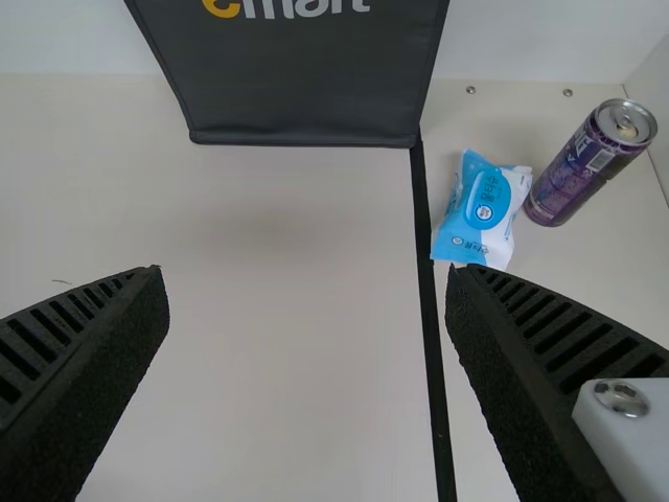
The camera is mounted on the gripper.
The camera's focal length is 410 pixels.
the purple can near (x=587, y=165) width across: 2.1 inches
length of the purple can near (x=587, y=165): 6.3 inches
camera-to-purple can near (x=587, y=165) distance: 15.4 inches
